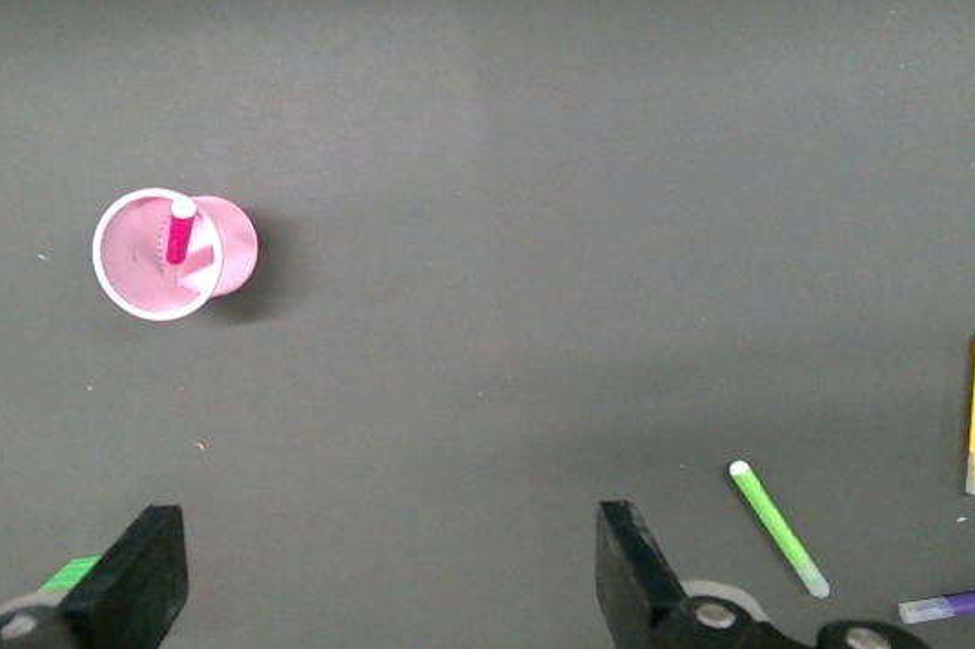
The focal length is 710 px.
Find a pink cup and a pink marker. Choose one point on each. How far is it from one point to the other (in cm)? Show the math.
Pink cup: at (159, 290), depth ≈ 52.8 cm
Pink marker: at (183, 210), depth ≈ 46.4 cm
Gap in the image plane ≈ 6.8 cm
Depth gap = 52.8 - 46.4 = 6.4 cm
Total distance = √(gap in the image plane² + depth gap²) = √(6.8² + 6.4²) = 9.3 cm
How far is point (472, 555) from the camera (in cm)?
59.1
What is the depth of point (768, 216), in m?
0.548
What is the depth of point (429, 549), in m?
0.593
